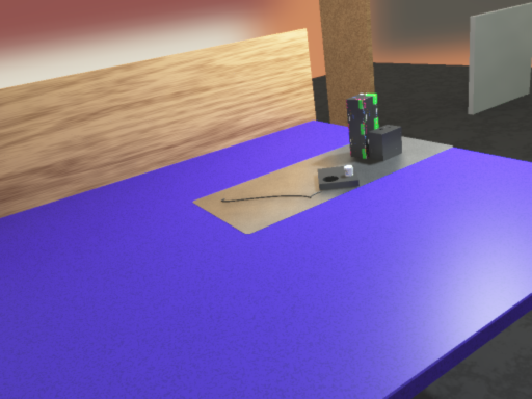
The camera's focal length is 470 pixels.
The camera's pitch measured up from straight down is 67 degrees.
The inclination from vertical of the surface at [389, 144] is 0 degrees.
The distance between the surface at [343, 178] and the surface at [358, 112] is 20.6 centimeters.
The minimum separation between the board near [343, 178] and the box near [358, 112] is 8.5 centimeters.
